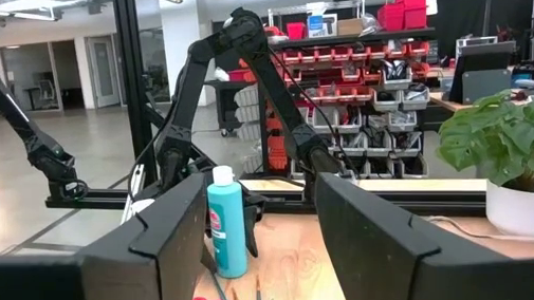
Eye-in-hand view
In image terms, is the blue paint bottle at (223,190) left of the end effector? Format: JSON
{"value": true}
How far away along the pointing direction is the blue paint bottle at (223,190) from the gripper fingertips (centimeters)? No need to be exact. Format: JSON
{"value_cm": 36}
